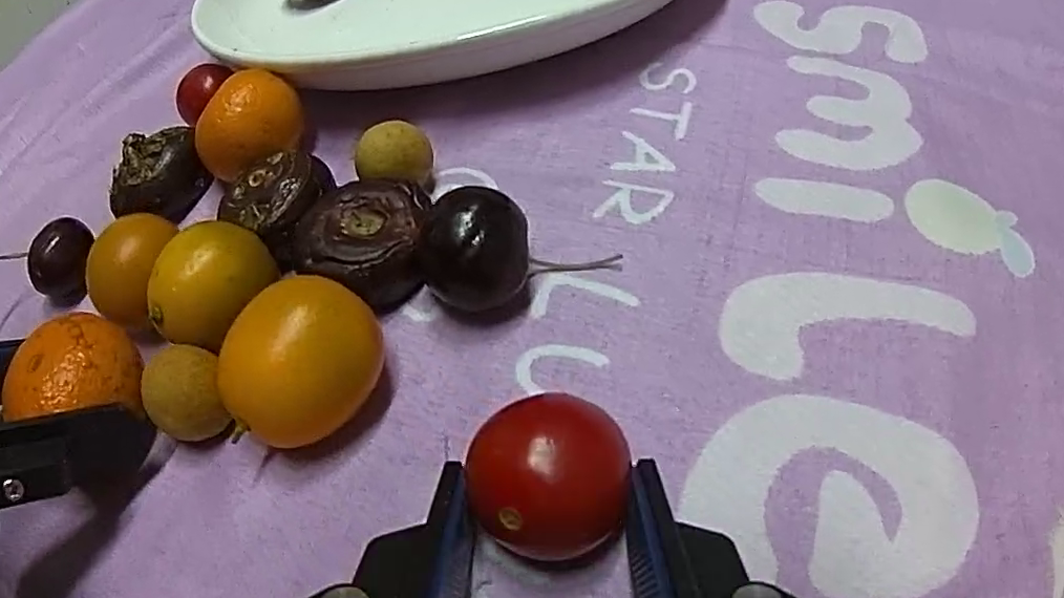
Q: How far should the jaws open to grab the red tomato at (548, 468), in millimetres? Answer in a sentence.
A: Edge to edge, the red tomato at (548, 468) spans 28 mm.
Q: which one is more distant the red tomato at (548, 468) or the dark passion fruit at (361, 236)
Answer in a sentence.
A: Comparing the red tomato at (548, 468) with the dark passion fruit at (361, 236), the object at greater depth is the dark passion fruit.
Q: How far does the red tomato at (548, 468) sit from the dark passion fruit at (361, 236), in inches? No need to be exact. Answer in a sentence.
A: The actual distance between the dark passion fruit at (361, 236) and the red tomato at (548, 468) is close to 3 in.
